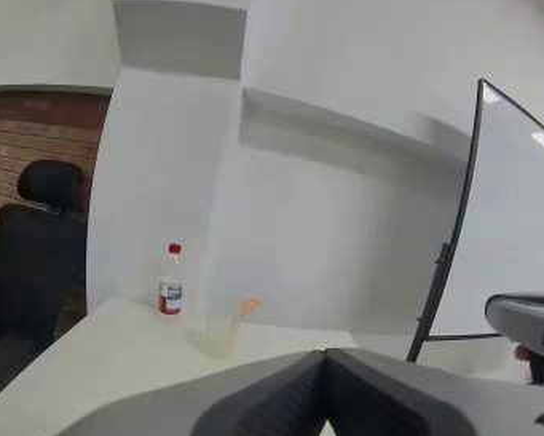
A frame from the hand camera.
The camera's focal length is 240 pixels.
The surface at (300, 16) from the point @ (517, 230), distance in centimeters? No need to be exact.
99
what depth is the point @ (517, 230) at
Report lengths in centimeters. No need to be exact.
55
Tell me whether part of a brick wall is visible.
Yes, part of a brick wall is visible.
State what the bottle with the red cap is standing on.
The bottle with the red cap is on the white table.
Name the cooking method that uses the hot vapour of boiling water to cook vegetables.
Steaming
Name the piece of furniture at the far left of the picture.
A black office chair
